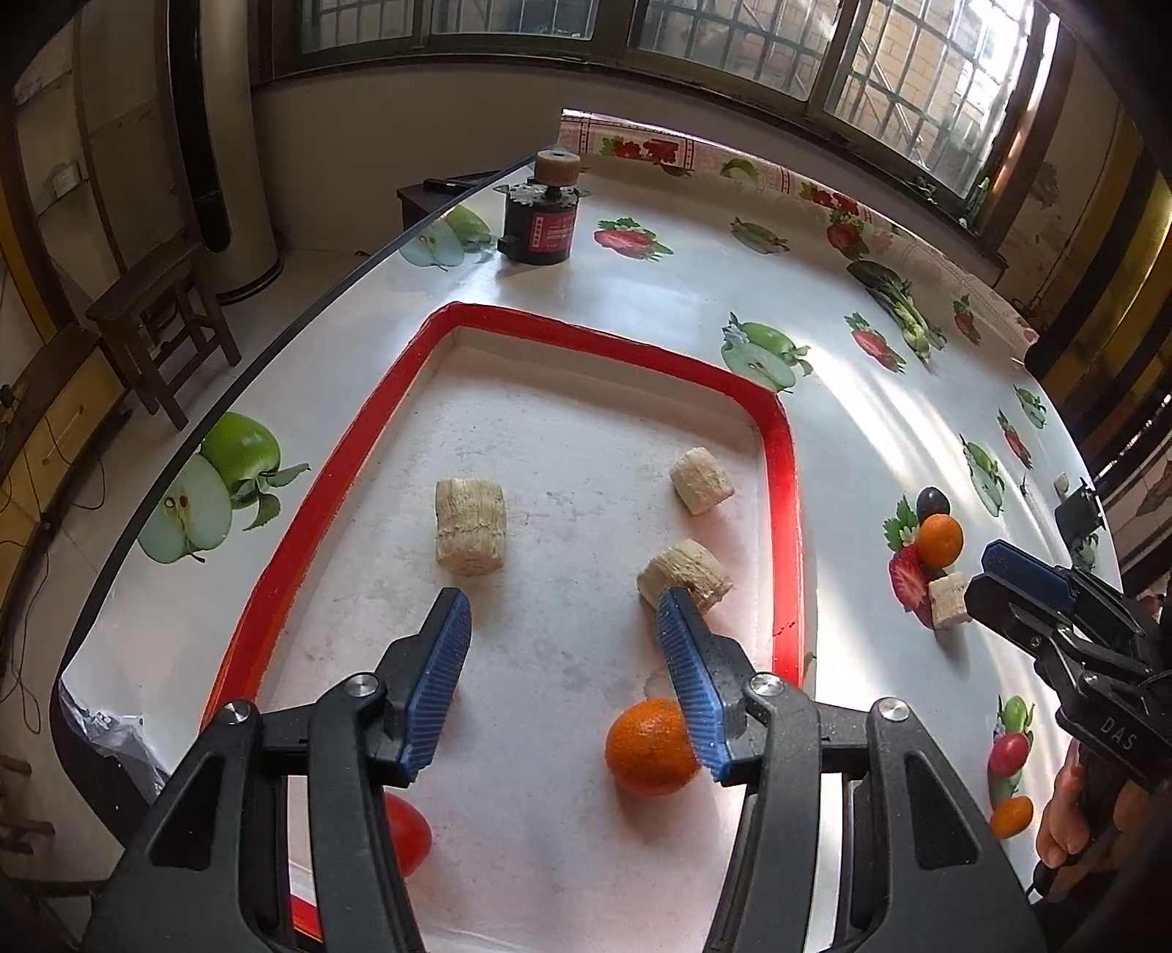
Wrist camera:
[request] Tell me if the pale cylindrical chunk at (469, 507) is wider than 0.6 inches.
[reply] yes
[request] If you measured from the camera, would the tangerine at (649, 749) or the pale cylindrical chunk at (469, 507) be closer?
[reply] tangerine
[request] Tell me how far it is between the tangerine at (649, 749) and the pale cylindrical chunk at (469, 507). (Unit: inches) Roughly is fine. Number only.
[reply] 4
